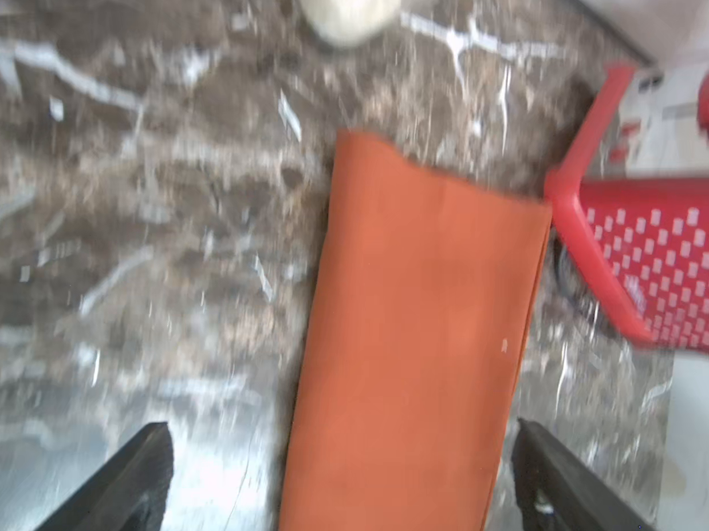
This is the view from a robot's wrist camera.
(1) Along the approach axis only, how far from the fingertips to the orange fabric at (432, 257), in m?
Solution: About 0.187 m.
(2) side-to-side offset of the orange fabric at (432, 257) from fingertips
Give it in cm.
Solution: 6.9 cm right, roughly.
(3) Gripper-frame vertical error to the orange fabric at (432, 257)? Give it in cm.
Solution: Move 6.3 cm down.
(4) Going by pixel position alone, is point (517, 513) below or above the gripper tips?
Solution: In the image, point (517, 513) is below the gripper tips.
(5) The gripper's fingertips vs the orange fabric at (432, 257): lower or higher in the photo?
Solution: In the photo, the gripper's fingertips appear lower than the orange fabric at (432, 257).
